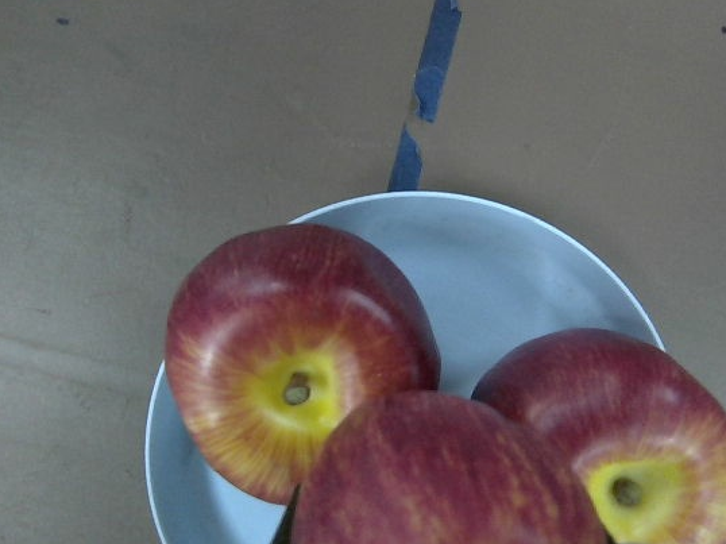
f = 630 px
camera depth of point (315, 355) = 6.3 inches
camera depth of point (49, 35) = 8.8 inches
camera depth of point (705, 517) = 6.2 inches
